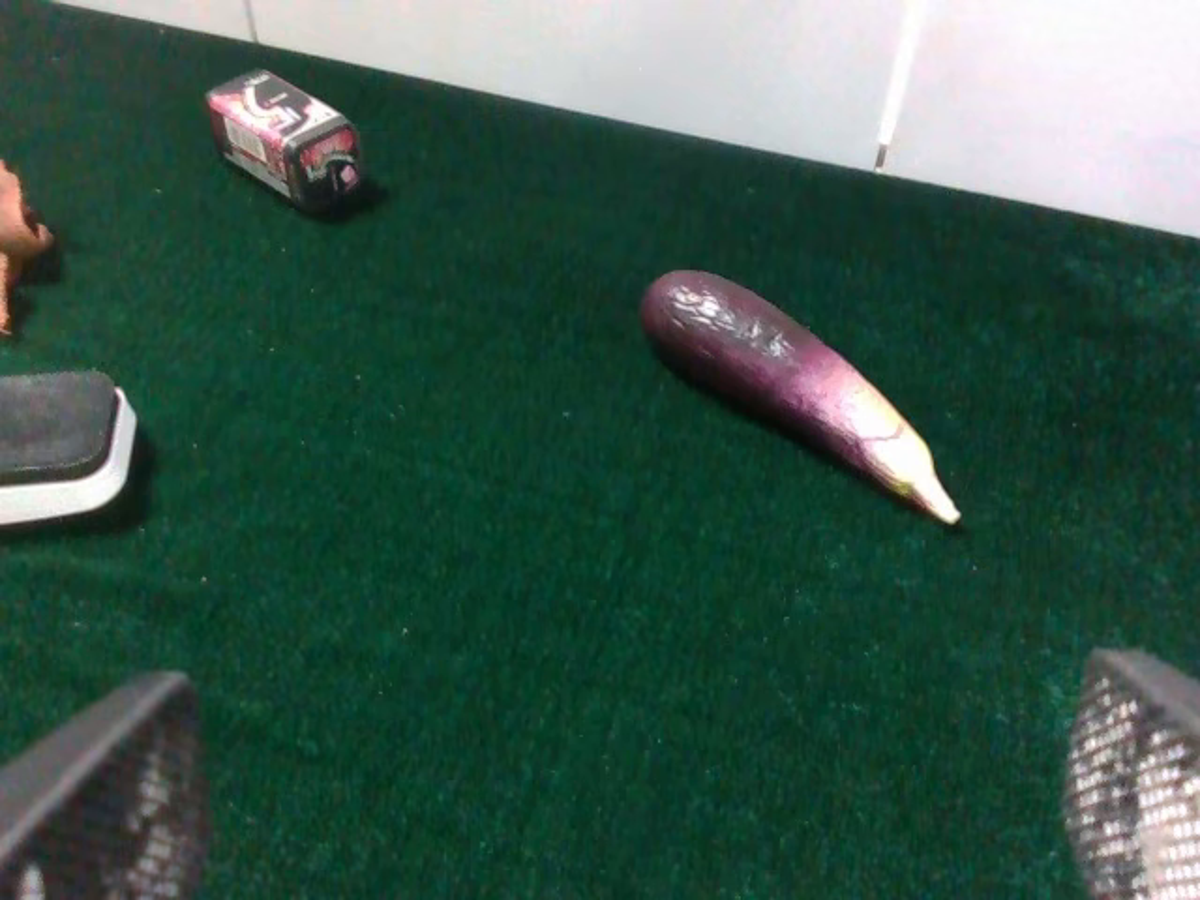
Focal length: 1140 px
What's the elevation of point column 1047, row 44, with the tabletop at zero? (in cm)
9 centimeters

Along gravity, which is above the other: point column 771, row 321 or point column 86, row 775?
point column 86, row 775

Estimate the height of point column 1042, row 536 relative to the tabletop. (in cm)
0 centimeters

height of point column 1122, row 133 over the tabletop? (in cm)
5 centimeters

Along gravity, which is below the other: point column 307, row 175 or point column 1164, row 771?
point column 307, row 175

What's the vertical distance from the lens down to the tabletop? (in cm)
38 centimeters

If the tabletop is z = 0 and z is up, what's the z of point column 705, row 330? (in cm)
3 centimeters

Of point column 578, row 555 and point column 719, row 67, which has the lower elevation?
point column 578, row 555

